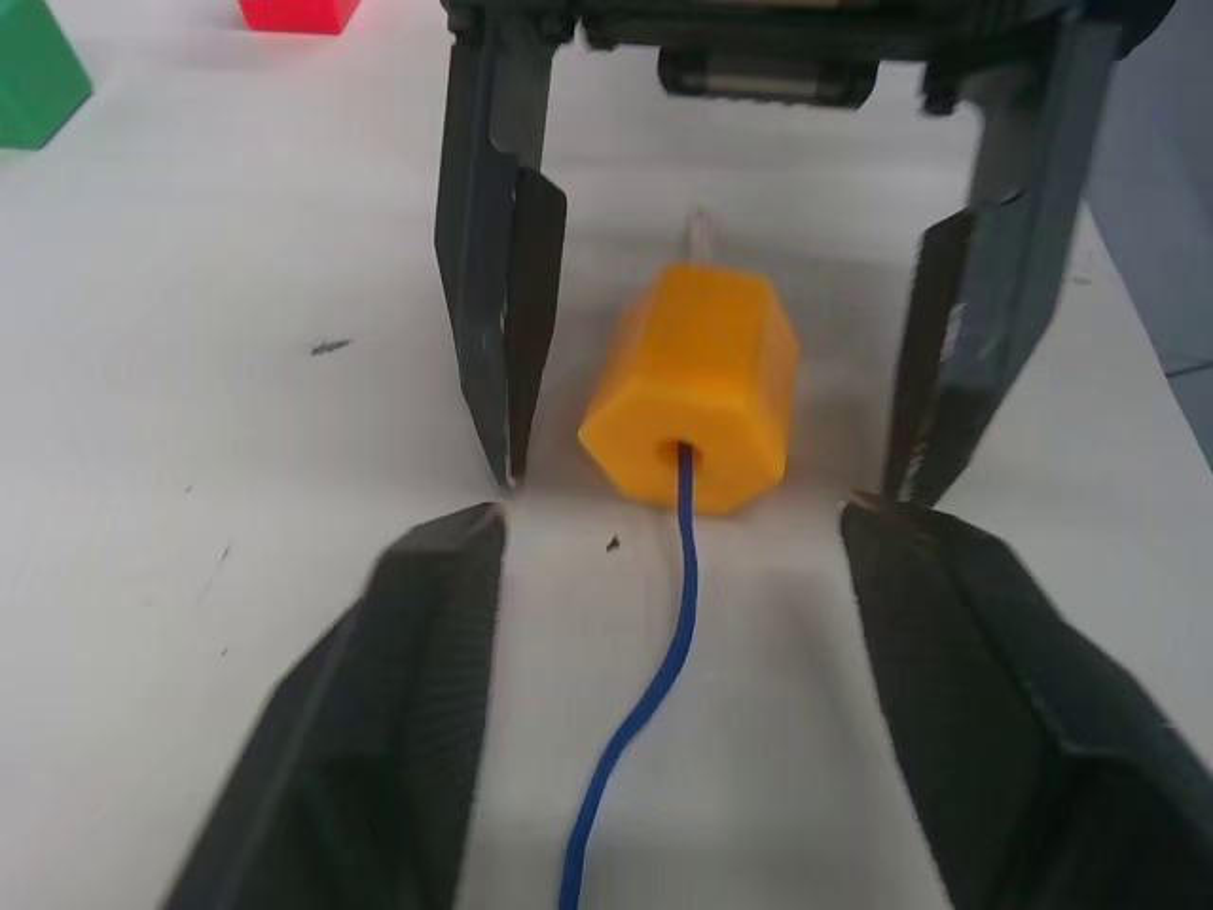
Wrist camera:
Can you estimate how wide the yellow-orange block near x=692, y=389 actually is (meters)? Just the number.
0.029
